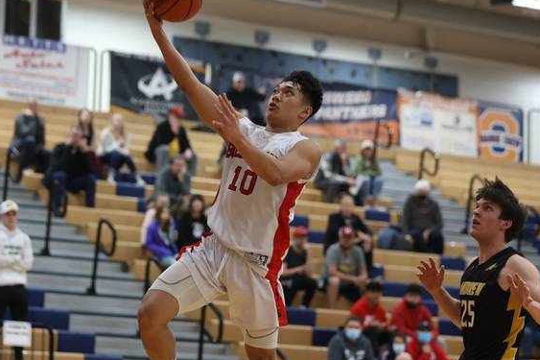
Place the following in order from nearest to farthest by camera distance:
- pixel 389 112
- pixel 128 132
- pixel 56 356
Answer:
pixel 56 356
pixel 128 132
pixel 389 112

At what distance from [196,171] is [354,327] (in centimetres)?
557

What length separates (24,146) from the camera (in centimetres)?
1695

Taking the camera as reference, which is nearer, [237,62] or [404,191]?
[404,191]

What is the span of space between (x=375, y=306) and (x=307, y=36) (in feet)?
38.9

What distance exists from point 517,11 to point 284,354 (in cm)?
1296

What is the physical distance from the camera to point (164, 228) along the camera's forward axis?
15417mm

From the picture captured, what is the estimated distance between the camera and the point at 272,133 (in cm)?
695

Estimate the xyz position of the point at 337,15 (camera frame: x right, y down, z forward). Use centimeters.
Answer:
(129, -316, 2477)

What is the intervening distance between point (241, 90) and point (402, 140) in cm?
645

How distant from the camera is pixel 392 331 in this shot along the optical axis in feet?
46.4

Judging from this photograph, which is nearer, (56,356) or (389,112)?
(56,356)

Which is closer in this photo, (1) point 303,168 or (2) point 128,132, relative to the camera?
(1) point 303,168

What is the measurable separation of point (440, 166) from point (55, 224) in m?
9.58

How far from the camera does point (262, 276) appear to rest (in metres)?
6.81

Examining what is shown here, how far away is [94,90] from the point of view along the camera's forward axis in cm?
2113

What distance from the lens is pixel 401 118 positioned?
82.2 ft

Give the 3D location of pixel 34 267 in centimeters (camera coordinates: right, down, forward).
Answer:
(-275, 102, 1491)

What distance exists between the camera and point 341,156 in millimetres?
19046

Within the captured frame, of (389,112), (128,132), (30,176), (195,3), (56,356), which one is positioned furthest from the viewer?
(389,112)

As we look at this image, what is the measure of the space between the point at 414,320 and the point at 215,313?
2.27 metres

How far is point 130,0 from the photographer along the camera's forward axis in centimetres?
2188

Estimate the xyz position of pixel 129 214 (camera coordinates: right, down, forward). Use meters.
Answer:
(-1.81, 0.44, 16.41)
